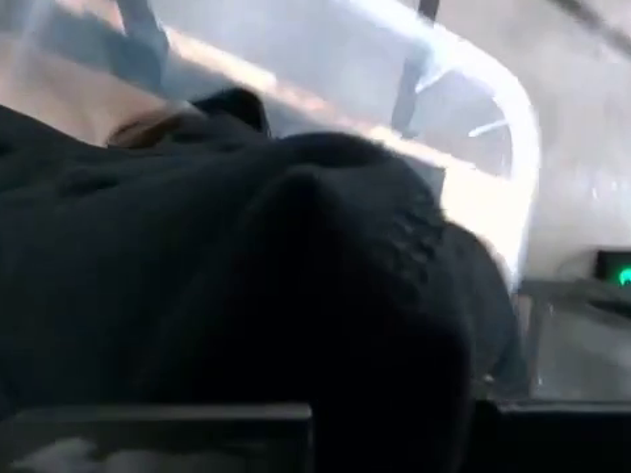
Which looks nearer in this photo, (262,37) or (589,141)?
(262,37)

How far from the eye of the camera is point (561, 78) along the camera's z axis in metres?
1.643

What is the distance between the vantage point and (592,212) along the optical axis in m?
1.638

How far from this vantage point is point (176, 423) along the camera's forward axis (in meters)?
0.034

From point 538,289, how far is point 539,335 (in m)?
0.136

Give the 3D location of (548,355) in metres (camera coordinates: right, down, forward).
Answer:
(0.689, 0.353, 1.291)

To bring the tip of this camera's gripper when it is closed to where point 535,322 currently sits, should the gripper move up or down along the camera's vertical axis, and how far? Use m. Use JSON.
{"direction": "down", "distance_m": 0.238}

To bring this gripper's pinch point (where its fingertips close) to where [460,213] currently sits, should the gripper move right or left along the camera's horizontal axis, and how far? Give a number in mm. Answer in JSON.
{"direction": "right", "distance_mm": 110}

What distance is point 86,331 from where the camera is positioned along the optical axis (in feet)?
0.269

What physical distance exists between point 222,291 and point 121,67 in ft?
0.739

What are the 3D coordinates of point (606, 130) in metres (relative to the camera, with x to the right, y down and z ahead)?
(1.137, -0.415, 1.716)

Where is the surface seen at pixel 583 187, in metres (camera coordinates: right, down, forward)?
(0.993, -0.184, 1.629)

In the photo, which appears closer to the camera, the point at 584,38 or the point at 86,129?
the point at 86,129

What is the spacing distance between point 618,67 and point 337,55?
199.9cm

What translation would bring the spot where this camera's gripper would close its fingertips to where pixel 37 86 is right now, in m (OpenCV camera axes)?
(-0.163, -0.104, 0.122)

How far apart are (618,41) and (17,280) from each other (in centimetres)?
230.8

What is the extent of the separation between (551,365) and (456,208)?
1186 millimetres

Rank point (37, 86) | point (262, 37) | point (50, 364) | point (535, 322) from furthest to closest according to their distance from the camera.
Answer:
1. point (535, 322)
2. point (262, 37)
3. point (37, 86)
4. point (50, 364)

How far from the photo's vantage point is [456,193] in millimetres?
344

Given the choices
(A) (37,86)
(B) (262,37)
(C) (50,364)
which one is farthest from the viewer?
(B) (262,37)

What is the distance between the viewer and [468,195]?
34.9 cm

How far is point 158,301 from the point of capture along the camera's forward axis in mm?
84

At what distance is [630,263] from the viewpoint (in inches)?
58.58

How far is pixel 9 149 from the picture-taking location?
11.1 cm

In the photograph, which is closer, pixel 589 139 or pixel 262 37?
pixel 262 37

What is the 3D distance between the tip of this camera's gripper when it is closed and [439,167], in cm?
25.7
